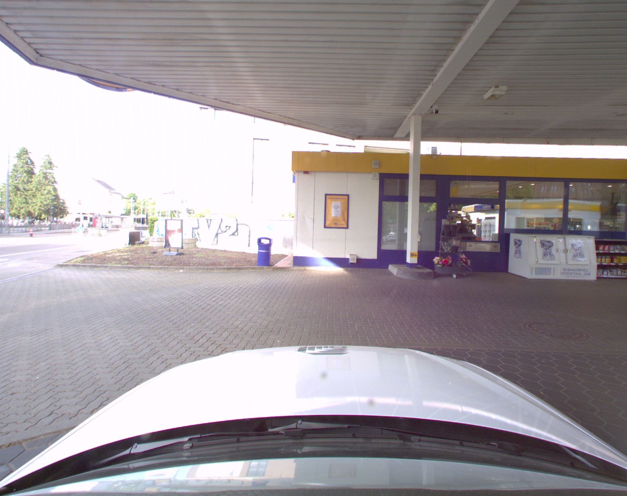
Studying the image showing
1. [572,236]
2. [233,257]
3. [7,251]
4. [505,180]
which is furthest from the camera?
[7,251]

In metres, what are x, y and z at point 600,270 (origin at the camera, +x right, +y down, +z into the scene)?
(8.21, 0.63, 8.53)

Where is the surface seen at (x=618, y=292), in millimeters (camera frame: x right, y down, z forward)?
(7008, 992, 6885)

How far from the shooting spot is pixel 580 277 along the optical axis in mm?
8159

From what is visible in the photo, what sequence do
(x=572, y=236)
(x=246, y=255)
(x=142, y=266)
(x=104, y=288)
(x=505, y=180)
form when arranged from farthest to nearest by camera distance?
(x=246, y=255), (x=142, y=266), (x=505, y=180), (x=572, y=236), (x=104, y=288)

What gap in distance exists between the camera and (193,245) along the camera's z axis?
18879 millimetres

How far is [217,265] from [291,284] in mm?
3859

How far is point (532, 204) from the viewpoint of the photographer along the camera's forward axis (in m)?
13.8

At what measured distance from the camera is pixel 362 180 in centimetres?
922

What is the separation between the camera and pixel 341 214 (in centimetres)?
924

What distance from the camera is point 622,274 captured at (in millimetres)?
8472

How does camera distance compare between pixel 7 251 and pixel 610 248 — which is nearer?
pixel 610 248

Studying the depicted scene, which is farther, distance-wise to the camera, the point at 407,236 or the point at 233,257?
the point at 233,257

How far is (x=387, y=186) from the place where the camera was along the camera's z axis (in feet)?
30.3

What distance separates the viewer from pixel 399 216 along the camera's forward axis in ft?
30.5

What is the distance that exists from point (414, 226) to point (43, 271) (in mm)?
12277

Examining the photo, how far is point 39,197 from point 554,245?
3321 inches

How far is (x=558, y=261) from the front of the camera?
8119 mm

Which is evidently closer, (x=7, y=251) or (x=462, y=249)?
(x=462, y=249)

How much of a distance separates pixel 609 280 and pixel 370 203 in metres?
6.80

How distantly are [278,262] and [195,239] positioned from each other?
10.3 metres

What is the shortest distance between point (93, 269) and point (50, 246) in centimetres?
1472

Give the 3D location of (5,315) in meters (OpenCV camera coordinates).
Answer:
(-5.51, 1.18, 5.57)
